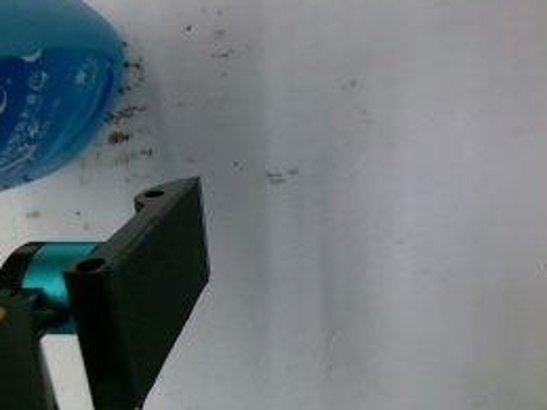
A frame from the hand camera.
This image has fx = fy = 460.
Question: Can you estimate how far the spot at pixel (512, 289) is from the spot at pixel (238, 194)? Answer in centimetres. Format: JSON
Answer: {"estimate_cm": 15}

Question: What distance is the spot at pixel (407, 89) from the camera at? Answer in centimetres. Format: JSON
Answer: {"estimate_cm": 22}

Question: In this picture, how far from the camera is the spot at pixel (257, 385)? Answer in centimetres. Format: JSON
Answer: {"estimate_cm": 25}

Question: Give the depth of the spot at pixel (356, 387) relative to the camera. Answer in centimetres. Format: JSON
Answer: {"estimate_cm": 25}

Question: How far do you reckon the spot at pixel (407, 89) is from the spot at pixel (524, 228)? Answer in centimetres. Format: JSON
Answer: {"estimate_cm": 9}

